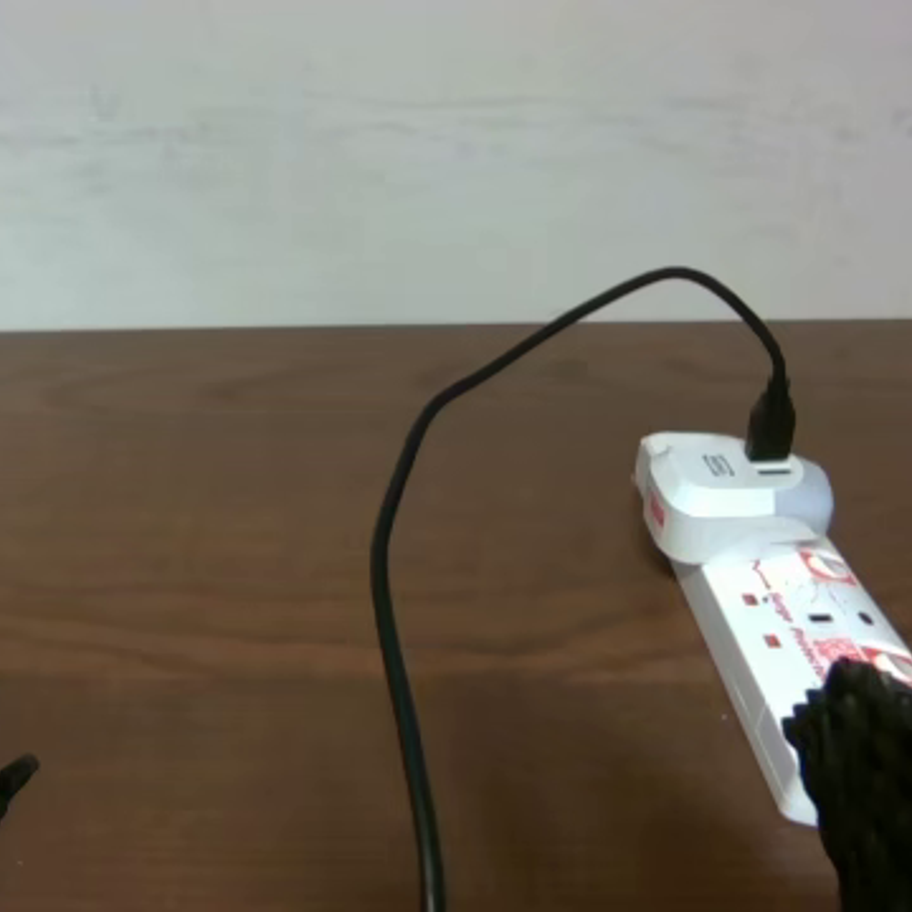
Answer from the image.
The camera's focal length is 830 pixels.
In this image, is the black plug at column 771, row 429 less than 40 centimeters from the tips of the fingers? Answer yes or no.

yes

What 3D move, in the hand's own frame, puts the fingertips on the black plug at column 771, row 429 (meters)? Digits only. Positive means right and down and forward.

(0.159, 0.059, 0.237)

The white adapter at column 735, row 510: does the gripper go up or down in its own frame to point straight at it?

down

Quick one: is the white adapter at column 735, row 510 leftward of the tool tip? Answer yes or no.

no

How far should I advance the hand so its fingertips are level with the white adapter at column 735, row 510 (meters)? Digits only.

0.218

